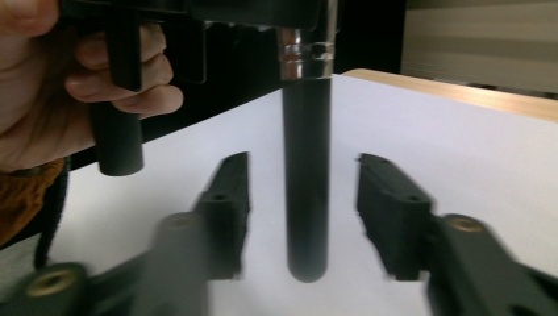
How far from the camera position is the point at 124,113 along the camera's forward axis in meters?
0.156

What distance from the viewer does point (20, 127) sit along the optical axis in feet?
0.493

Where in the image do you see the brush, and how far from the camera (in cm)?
(305, 191), 8.3 cm

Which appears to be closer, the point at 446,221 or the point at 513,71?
the point at 446,221

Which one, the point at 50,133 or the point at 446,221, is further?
the point at 50,133

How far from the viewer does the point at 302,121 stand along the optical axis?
80 millimetres

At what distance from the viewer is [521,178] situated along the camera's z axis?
0.243 meters

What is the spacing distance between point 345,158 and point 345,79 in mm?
259

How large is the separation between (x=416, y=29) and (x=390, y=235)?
1702mm

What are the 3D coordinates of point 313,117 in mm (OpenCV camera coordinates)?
(10, -11, 81)

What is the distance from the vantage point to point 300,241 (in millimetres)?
88

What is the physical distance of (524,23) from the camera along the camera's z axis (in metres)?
1.120

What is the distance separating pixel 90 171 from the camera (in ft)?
1.399

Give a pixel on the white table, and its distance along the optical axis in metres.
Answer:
(462,132), 0.317 metres

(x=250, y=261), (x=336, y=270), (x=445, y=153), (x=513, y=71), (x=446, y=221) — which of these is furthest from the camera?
(x=513, y=71)

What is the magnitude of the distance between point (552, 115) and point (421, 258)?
414 millimetres

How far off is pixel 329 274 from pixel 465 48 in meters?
1.524

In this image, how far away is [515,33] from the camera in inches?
45.43

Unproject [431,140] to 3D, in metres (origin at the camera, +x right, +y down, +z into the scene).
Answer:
(0.170, -0.019, 0.317)
